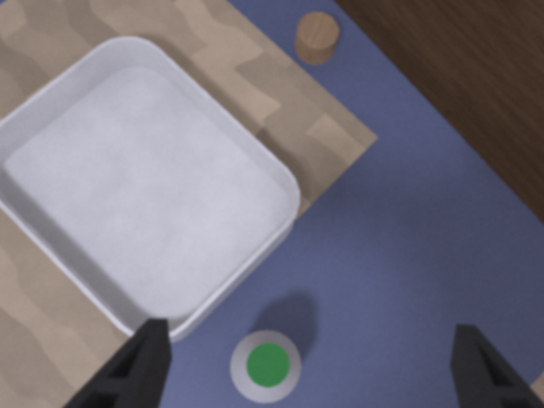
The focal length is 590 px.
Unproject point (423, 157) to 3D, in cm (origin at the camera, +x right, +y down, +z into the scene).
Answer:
(15.7, -4.8, 60.4)

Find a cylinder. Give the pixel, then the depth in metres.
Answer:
(316, 38), 0.596 metres

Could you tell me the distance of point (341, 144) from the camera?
601 millimetres

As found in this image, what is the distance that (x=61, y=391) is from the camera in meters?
0.525

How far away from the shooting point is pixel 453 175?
60.0cm

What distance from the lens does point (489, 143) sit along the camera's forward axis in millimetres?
973

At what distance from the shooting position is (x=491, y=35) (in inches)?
31.84

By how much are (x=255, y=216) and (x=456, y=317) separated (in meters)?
0.216

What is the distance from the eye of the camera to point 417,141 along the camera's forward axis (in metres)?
0.608

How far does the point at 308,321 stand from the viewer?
55.2 cm

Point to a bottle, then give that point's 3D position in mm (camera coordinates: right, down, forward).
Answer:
(265,366), at (-4, 112, 410)

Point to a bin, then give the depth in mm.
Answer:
(139, 186), 576 mm

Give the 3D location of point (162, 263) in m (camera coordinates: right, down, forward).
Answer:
(-0.100, 0.055, 0.556)

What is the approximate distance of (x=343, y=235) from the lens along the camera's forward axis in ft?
1.892
